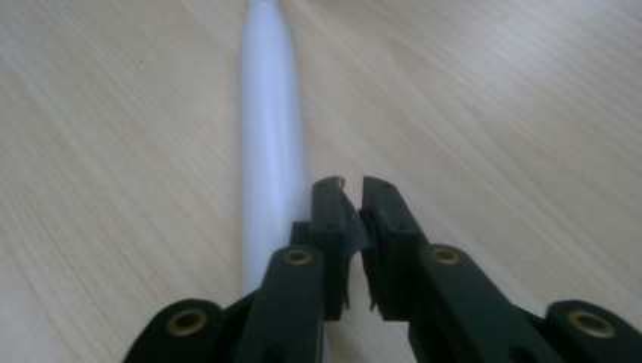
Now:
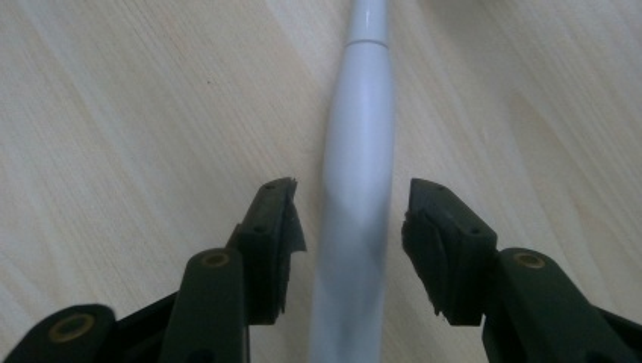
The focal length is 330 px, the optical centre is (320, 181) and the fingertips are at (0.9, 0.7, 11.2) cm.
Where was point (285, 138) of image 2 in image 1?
[209, 90]
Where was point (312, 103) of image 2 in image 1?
[230, 64]
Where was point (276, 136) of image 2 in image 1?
[201, 90]
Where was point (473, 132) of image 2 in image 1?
[369, 71]
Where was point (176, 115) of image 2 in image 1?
[110, 86]
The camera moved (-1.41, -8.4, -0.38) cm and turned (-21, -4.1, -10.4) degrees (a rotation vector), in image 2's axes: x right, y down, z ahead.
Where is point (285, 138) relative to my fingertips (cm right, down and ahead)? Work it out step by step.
In image 1: (209, 90)
Lens distortion: small
Without the rotation = (209, 90) rotated by (21, 4.1, 10.4) degrees = (249, -80)
Parallax in y = -80 - 138 = -218 px
Pixels from centre = -80 - 181 = -261 px
Depth = (focal length * move down - pixels from centre * move ahead) / parallax = (330 * (-8.4) - (-261) * (-0.38)) / (-218) = (-2772 - 99.18) / (-218) = -2871.18 / (-218) = 13.2 cm
Right of the camera = (x - centre x) * depth / focal length = (285 - 320) * 13.2 / 330 = -1.4 cm
Down from the camera = (y - centre y) * depth / focal length = (138 - 181) * 13.2 / 330 = -1.7 cm
From the fingertips = (right, down, depth) - fingertips = (-1.4, -1.7, 13.2) - (0.9, 0.7, 11.2) = (-2.3, -2.4, 2.0) cm
Would closing now pinch that exact spot? no
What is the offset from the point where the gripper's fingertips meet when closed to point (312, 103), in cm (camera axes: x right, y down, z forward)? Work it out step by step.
In image 1: (230, 64)
Lens distortion: small
Without the rotation = (230, 64) rotated by (21, 4.1, 10.4) degrees = (276, -114)
Parallax in y = -114 - 103 = -217 px
Pixels from centre = -114 - 181 = -295 px
Depth = (focal length * move down - pixels from centre * move ahead) / parallax = (330 * (-8.4) - (-295) * (-0.38)) / (-217) = (-2772 - 112.1) / (-217) = -2884.1 / (-217) = 13.3 cm
Right of the camera = (x - centre x) * depth / focal length = (312 - 320) * 13.3 / 330 = -0.3 cm
Down from the camera = (y - centre y) * depth / focal length = (103 - 181) * 13.3 / 330 = -3.1 cm
From the fingertips = (right, down, depth) - fingertips = (-0.3, -3.1, 13.3) - (0.9, 0.7, 11.2) = (-1.2, -3.8, 2.1) cm
Would closing now pinch that exact spot? no
